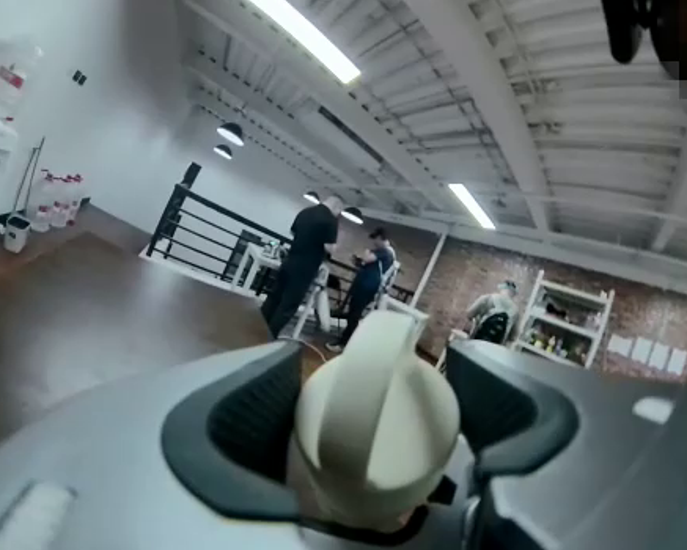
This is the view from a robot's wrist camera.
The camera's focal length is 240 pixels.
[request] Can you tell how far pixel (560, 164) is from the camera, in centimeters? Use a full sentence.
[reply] Pixel (560, 164) sits 177.3 cm from the camera.
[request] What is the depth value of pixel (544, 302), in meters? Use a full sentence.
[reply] In this image, the depth of pixel (544, 302) is roughly 2.760 m.
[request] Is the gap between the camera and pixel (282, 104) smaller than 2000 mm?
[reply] No.
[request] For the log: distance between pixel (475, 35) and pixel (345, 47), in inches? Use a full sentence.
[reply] The 3D distance between pixel (475, 35) and pixel (345, 47) comes to 53.8 in.
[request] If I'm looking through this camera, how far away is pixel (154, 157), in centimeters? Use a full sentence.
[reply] The range from the camera to pixel (154, 157) is 417.2 cm.
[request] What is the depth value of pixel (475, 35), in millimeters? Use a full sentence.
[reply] Pixel (475, 35) sits 946 mm from the camera.
